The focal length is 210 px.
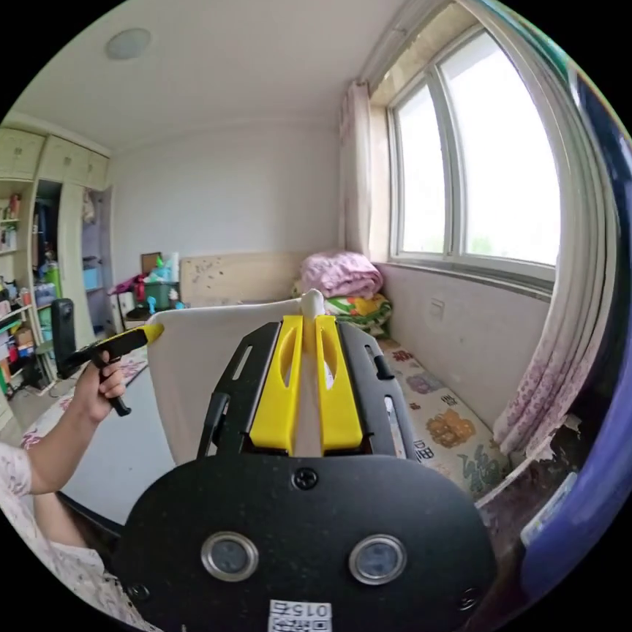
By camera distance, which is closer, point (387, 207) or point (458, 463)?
point (458, 463)

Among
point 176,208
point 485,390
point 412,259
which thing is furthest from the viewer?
point 176,208

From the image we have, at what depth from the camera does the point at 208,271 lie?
2.499 m

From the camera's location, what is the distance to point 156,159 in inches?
74.10

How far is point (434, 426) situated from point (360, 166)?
1929mm

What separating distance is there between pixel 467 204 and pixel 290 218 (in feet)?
6.685

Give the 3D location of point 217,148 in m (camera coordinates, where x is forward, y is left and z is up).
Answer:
(2.029, 1.275, 2.253)

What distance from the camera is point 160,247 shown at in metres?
2.287

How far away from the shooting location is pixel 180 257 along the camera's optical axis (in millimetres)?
2382

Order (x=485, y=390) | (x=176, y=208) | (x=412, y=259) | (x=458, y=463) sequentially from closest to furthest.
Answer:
(x=458, y=463), (x=485, y=390), (x=412, y=259), (x=176, y=208)

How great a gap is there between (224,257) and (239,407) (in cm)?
280.7

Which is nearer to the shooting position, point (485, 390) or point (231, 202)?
point (485, 390)

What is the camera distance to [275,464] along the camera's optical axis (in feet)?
0.152

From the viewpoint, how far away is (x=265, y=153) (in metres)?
2.152

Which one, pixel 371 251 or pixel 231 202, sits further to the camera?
pixel 231 202

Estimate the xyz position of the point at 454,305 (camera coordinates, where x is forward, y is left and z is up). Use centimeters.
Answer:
(84.0, -64.2, 5.1)

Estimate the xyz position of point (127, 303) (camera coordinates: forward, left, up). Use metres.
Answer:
(2.011, 2.453, 0.172)

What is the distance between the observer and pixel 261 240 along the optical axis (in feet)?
8.198

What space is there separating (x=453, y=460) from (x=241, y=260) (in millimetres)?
2770

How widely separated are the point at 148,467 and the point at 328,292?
4.462 ft

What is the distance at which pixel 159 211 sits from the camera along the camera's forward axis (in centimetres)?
213.4

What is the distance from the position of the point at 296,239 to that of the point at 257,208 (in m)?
0.651

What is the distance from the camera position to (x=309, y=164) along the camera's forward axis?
225.4 cm
